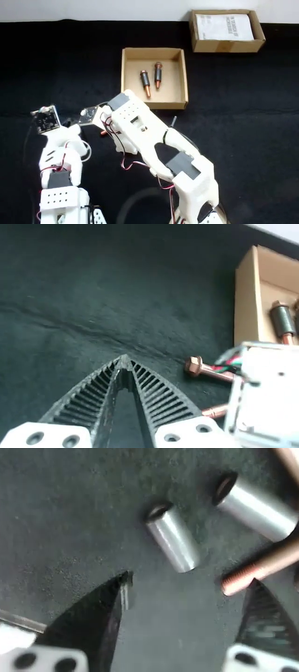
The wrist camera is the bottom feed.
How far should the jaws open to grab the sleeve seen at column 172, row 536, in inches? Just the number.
0.7
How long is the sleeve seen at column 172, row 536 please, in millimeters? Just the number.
42
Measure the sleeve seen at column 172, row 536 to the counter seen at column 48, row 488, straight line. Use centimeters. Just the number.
7.4
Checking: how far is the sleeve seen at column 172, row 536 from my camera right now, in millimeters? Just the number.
136
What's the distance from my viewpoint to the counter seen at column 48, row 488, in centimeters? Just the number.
14.2
